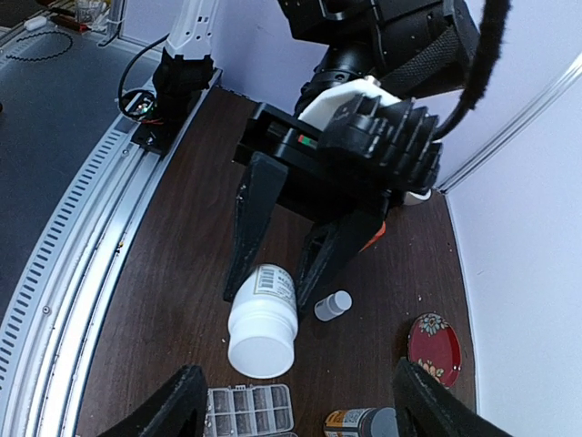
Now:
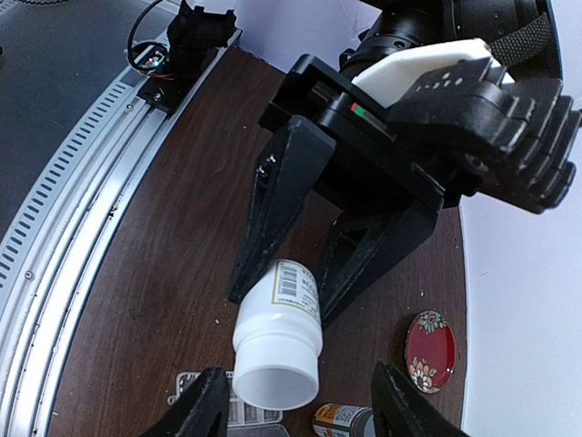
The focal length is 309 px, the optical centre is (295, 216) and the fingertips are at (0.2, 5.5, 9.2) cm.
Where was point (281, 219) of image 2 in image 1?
[254, 231]
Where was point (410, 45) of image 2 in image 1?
[348, 76]
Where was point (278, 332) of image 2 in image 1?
[258, 313]
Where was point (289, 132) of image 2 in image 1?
[252, 165]
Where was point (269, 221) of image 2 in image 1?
[246, 234]
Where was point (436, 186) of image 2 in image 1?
[382, 189]
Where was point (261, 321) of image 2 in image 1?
[245, 308]
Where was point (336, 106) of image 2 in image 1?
[286, 139]
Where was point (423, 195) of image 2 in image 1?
[366, 198]
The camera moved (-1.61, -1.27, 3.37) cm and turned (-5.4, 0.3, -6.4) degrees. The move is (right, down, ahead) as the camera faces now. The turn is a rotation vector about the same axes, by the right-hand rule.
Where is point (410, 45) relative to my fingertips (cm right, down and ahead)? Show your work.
Match in image 1: (348, 76)
Lens distortion: too large to triangulate
Estimated depth ~ 14.3 cm
Right of the camera ~ 6.3 cm
Down from the camera ~ -9.3 cm
Offset = (right, down, depth) - fingertips = (6.3, -9.3, 14.3) - (0.2, 5.5, 9.2) = (6.1, -14.8, 5.1) cm
Is that point where the fingertips would close? no
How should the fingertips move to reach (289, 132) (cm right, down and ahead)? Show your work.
Match in image 1: (252, 165)
Lens distortion: small
With the camera's turn undone = (252, 165) rotated by (5.4, -0.3, 6.4) degrees = (257, 130)
Parallax in x = 257 - 289 = -32 px
Pixels from centre = 257 - 295 = -38 px
Depth = (focal length * move right - pixels from centre * move ahead) / parallax = (309 * (-1.61) - (-38) * 3.37) / (-32) = (-497.49 - (-128.06)) / (-32) = -369.43 / (-32) = 11.5 cm
Right of the camera = (x - centre x) * depth / focal length = (289 - 295) * 11.5 / 309 = -0.2 cm
Down from the camera = (y - centre y) * depth / focal length = (132 - 216) * 11.5 / 309 = -3.1 cm
Offset = (right, down, depth) - fingertips = (-0.2, -3.1, 11.5) - (0.2, 5.5, 9.2) = (-0.4, -8.6, 2.3) cm
Is that point where the fingertips would close? no
